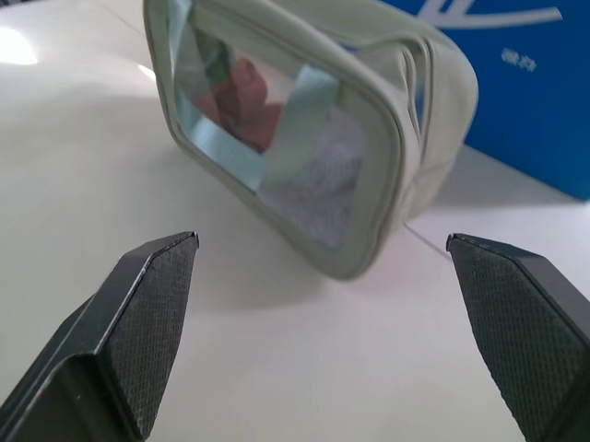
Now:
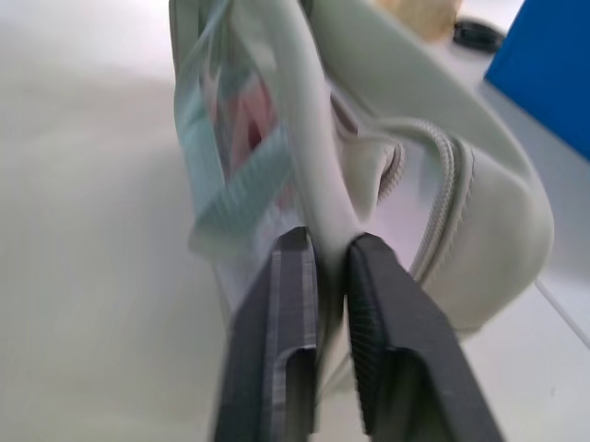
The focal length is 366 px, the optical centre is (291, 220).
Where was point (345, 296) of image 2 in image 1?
on the gripper
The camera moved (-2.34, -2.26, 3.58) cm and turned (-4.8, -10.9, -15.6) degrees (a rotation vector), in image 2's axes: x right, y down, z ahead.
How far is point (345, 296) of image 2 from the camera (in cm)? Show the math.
In image 1: it moves with the camera, so can't triangulate
Depth by eye ≈ 8.3 cm
